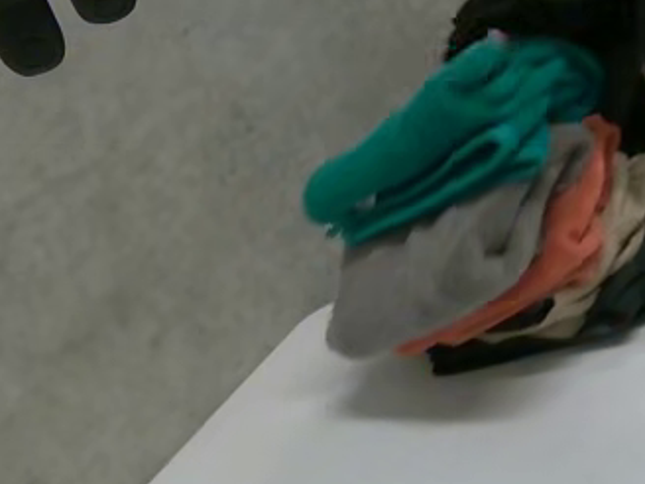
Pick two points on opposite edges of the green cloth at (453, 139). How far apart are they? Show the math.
Real size ≈ 8.4 cm
Edge pixels: (417, 95), (492, 185)
Size in the image = √((492 − 417)² + (185 − 95)²) = 117 px
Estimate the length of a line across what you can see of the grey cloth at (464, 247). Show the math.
Real size ≈ 7.3 cm
Edge pixels: (442, 210), (494, 298)
Size in the image = √((494 − 442)² + (298 − 210)²) = 102 px
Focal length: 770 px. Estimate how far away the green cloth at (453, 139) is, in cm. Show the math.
Depth = focal length × real size / size in the image = 770 × 8.4 / 117 = 55.3 cm
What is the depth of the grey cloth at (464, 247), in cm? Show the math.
Depth = focal length × real size / size in the image = 770 × 7.3 / 102 = 55.1 cm
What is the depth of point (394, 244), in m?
0.586
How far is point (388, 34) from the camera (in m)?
1.344
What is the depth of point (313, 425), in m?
0.706
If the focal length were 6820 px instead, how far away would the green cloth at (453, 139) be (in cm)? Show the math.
Depth = focal length × real size / size in the image = 6820 × 8.4 / 117 = 489.6 cm
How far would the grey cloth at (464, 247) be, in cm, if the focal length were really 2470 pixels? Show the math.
Depth = focal length × real size / size in the image = 2470 × 7.3 / 102 = 176.8 cm
